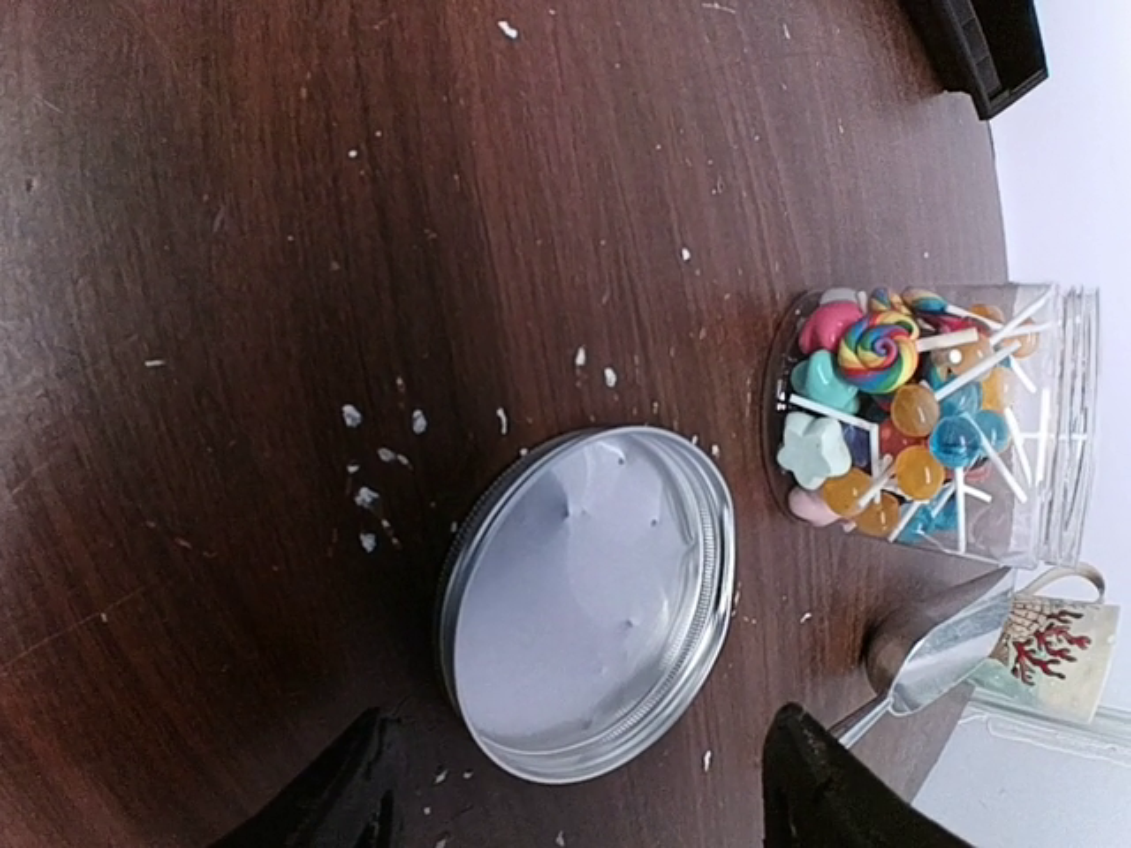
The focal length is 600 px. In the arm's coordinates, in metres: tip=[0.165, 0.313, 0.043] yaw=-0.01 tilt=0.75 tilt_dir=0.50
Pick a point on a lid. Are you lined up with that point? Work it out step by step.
Lid: at (584, 619)
Spot straight below the gripper: (480, 668)
Gap right in the image ≈ 0.029 m
Gap up in the image ≈ 0.004 m
Image right, in the arm's axes = (cos(yaw), sin(yaw)) = (cos(-0.01), sin(-0.01)) = (1.000, -0.010)
Image up, in the arm's axes = (-sin(yaw), cos(yaw)) = (0.010, 1.000)
Move = gap right × image right + gap up × image up = 0.029 × (1.000, -0.010) + 0.004 × (0.010, 1.000) = (0.029, 0.004) m
Target = tip + move = (0.165, 0.313) + (0.029, 0.004) = (0.194, 0.317) m
Distance to move = √(0.029² + 0.004²) = 0.029 m
Lined up (within 0.02 m)? 0.029 ≥ 0.02, so no
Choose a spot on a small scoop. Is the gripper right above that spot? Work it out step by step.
Small scoop: at (928, 645)
Spot straight below the gripper: (480, 668)
Gap right in the image ≈ 0.220 m
Gap up in the image ≈ -0.067 m (measured parallel to the ground, though from here the point appears above the landing spot)
Image right, in the arm's axes = (cos(yaw), sin(yaw)) = (cos(-0.01), sin(-0.01)) = (1.000, -0.010)
Image up, in the arm's axes = (-sin(yaw), cos(yaw)) = (0.010, 1.000)
Move = gap right × image right + gap up × image up = 0.220 × (1.000, -0.010) + (-0.067) × (0.010, 1.000) = (0.219, -0.069) m
Target = tip + move = (0.165, 0.313) + (0.219, -0.069) = (0.384, 0.244) m
Distance to move = √(0.219² + (-0.069)²) = 0.230 m
Lined up (within 0.02 m)? 0.230 ≥ 0.02, so no
